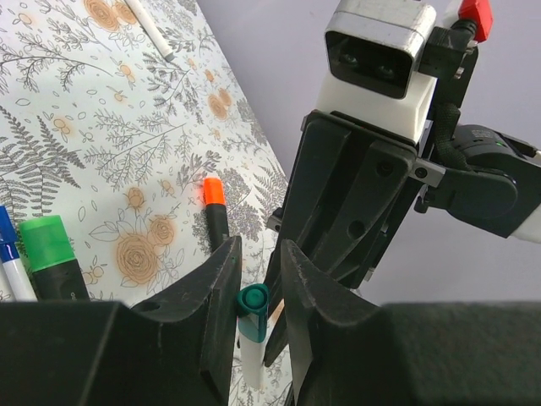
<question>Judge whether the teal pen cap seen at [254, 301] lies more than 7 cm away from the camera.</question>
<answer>yes</answer>
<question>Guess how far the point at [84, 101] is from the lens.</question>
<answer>28.8 cm</answer>
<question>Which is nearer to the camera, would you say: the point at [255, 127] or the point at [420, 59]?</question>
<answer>the point at [420, 59]</answer>
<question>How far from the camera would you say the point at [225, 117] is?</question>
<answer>49.2 cm</answer>
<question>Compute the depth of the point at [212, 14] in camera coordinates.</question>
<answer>59.1 cm</answer>
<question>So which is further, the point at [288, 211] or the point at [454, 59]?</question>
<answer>the point at [288, 211]</answer>
